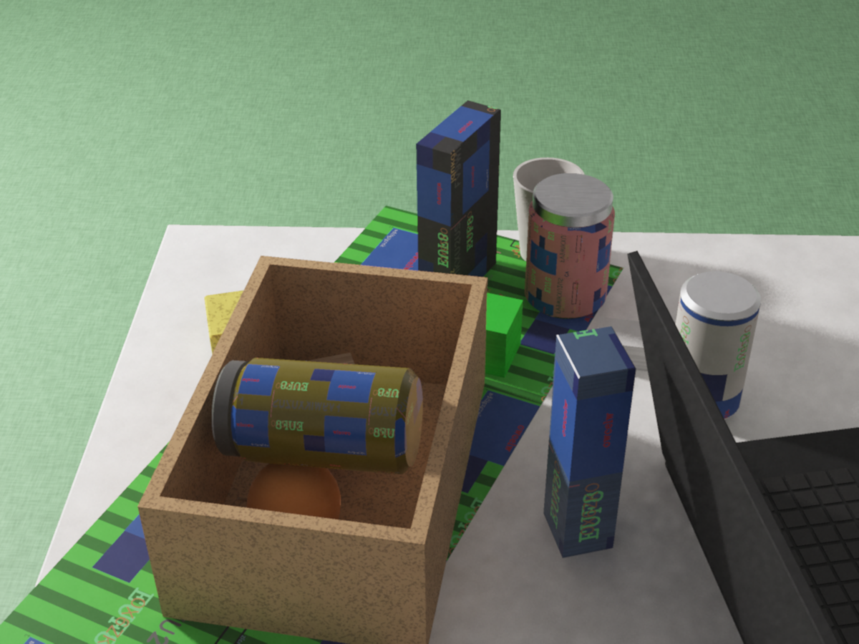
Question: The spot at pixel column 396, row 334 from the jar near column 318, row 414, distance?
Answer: 219 millimetres

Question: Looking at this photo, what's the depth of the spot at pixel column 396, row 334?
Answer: 1081 millimetres

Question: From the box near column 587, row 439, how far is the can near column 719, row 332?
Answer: 194 millimetres

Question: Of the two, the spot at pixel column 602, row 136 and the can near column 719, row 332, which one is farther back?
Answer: The spot at pixel column 602, row 136

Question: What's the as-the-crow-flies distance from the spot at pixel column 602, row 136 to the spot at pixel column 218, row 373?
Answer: 1914 millimetres

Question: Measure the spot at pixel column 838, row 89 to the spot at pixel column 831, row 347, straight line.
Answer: 1918 millimetres

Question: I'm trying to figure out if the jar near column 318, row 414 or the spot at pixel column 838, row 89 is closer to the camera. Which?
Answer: The jar near column 318, row 414

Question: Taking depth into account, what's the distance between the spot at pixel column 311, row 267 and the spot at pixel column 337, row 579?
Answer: 306 millimetres

